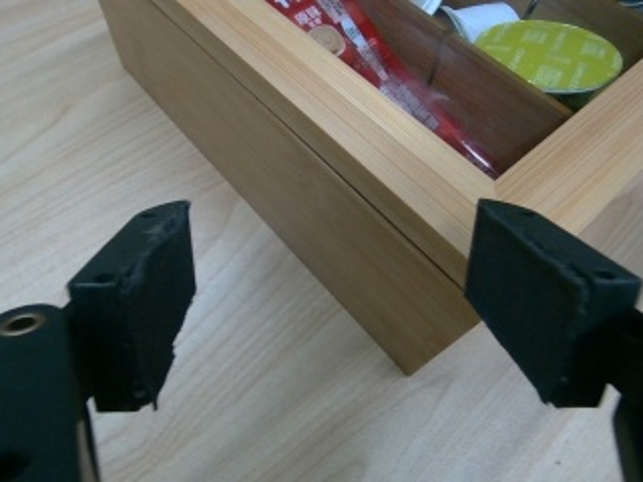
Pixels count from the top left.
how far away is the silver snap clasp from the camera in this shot No silver snap clasp visible
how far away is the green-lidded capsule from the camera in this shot 17.1 centimetres
